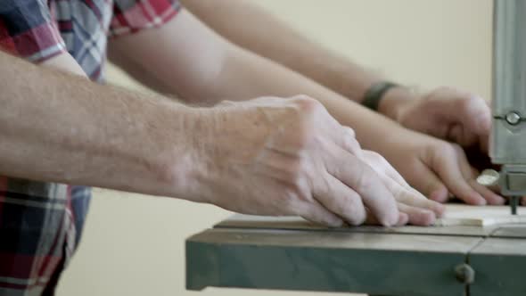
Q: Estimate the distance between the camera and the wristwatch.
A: Approximately 1.37 meters
